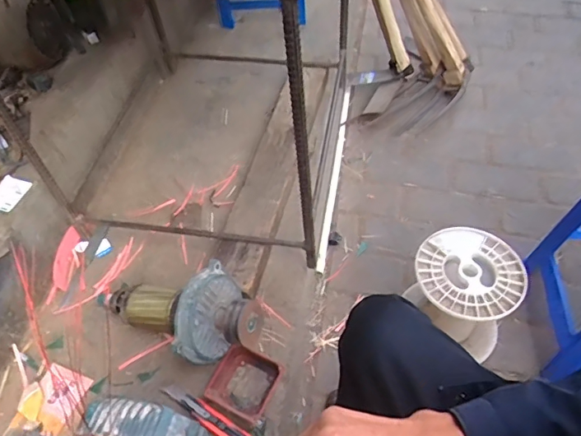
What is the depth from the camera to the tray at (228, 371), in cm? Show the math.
Opposite edges: (262, 354), (228, 416)
Actual size across the view ≈ 12.3 cm
Size in the image = √((262 - 228)² + (416 - 354)²) = 71 px
Focal length ≈ 480 px
Depth = focal length × actual size / size in the image = 480 × 12.3 / 71 = 83.2 cm
